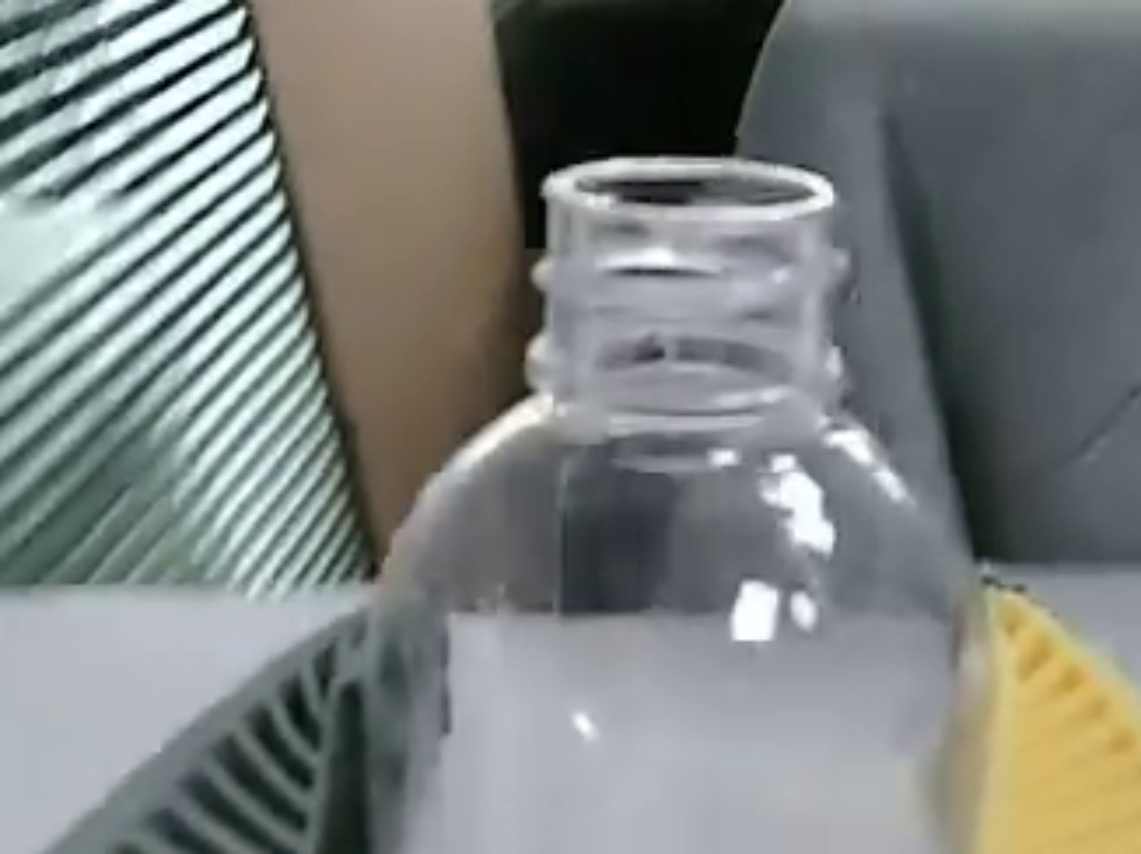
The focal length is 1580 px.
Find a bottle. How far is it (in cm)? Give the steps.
Location: (673, 635)
Edges: (373, 651), (982, 656)
Size in the image = √((982 - 373)² + (656 - 651)²) = 609 px
True size ≈ 4.1 cm
Depth = focal length × true size / size in the image = 1580 × 4.1 / 609 = 10.6 cm
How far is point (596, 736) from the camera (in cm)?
10.0
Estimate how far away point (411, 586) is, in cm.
10.9
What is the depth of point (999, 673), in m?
0.107
